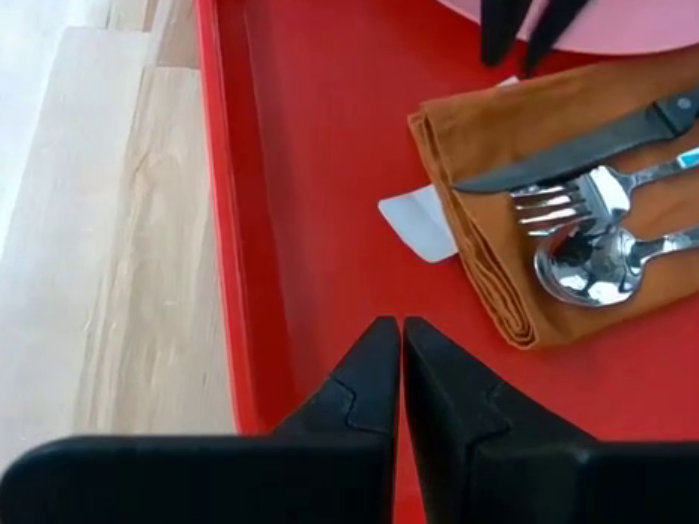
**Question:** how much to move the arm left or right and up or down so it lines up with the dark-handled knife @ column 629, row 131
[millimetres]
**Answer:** 118 millimetres to the right and 34 millimetres up to line up with the dark-handled knife @ column 629, row 131.

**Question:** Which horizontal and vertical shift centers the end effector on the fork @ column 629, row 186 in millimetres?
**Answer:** You'd go 115 millimetres to the right and 10 millimetres up.

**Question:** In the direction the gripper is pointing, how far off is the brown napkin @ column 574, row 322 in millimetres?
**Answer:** About 89 millimetres.

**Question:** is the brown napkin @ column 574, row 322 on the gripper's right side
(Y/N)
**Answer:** Y

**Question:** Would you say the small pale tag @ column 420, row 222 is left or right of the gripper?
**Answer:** Looks like right.

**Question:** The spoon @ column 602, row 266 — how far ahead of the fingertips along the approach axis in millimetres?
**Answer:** 101 millimetres forward.

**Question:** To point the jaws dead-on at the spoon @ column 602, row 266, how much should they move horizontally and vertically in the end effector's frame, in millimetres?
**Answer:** In the end effector's frame, pointing the fingers straight at the spoon @ column 602, row 266 calls for a shift of 94 millimetres to the right and 20 millimetres down.

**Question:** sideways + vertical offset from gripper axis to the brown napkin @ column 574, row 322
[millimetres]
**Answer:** The in-plane displacement from the gripper axis to the brown napkin @ column 574, row 322 amounts to 81 millimetres to the right and 41 millimetres down.

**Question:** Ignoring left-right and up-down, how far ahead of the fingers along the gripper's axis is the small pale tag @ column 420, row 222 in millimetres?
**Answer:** 120 millimetres in the pointing direction.

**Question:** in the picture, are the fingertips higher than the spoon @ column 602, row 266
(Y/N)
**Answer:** N.

